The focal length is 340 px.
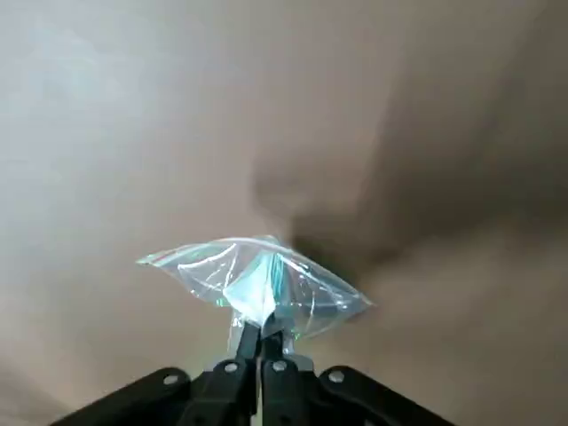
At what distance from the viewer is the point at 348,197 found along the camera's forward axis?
15.1cm

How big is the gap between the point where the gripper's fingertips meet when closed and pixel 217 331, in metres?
0.12

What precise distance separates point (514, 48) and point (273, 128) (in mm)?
81

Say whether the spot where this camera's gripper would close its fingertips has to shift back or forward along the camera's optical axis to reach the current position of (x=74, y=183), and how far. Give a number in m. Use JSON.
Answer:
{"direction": "forward", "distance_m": 0.021}

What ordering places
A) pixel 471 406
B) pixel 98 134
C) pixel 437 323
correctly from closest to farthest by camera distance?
pixel 98 134 → pixel 437 323 → pixel 471 406

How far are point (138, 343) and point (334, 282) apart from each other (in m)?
0.23

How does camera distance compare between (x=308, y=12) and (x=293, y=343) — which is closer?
(x=308, y=12)

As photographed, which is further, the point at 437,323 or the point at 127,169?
the point at 437,323

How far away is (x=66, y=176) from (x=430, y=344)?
23.5 cm

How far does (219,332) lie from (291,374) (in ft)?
0.57

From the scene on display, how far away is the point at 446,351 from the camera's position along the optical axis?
0.22 m

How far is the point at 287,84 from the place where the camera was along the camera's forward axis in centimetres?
12.1

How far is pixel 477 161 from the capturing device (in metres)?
0.13

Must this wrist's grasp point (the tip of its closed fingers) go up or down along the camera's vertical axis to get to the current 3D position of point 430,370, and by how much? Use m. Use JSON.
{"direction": "down", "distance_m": 0.057}

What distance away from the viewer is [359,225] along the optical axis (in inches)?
6.37

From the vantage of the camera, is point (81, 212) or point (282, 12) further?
point (81, 212)

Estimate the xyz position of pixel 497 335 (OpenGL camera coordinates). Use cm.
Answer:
(12.5, -7.2, -20.1)

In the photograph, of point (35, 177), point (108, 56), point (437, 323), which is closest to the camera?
point (108, 56)

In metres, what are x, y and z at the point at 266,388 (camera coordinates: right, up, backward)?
(-0.005, -0.049, -0.096)

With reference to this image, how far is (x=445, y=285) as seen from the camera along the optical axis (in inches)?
7.04

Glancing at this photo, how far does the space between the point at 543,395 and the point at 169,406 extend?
0.26m

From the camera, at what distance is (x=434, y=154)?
130mm

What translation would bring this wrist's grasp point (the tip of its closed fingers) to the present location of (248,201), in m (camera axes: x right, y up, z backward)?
(-0.009, 0.061, -0.008)

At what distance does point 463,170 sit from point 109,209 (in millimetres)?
174

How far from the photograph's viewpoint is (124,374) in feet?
1.22

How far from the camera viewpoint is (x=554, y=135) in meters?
0.12

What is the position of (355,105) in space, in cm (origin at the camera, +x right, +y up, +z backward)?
(2.5, 3.9, -12.2)
